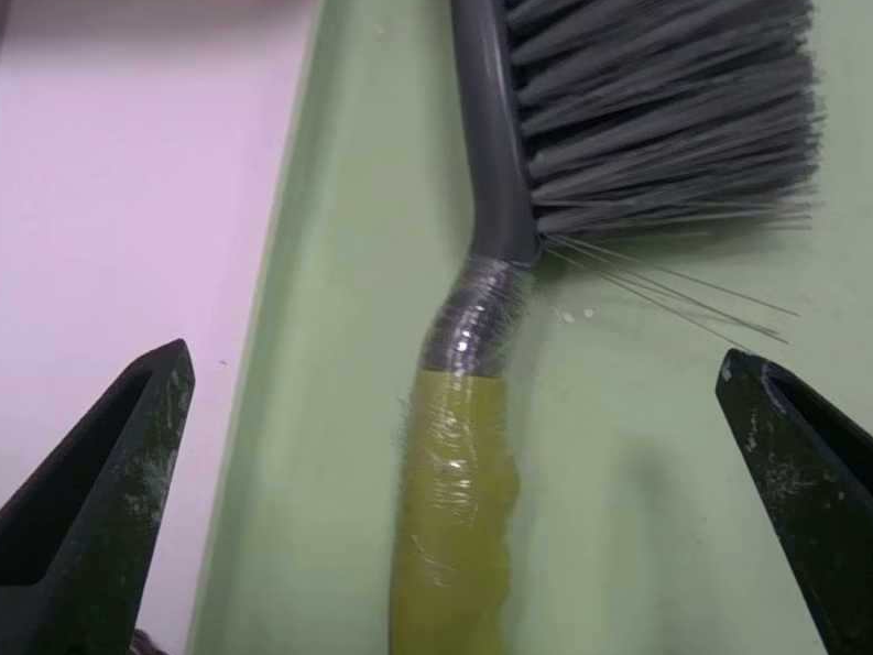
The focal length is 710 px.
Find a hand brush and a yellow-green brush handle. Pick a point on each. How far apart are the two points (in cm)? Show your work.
Hand brush: pixel (640, 113), depth ≈ 15.2 cm
Yellow-green brush handle: pixel (458, 464), depth ≈ 16.5 cm
Gap across the image ≈ 8.5 cm
Depth gap = 16.5 - 15.2 = 1.3 cm
Distance = √(gap across the image² + depth gap²) = √(8.5² + 1.3²) = 8.6 cm
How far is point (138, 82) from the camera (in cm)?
26.9
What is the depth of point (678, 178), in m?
0.15
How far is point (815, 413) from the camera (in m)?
0.10
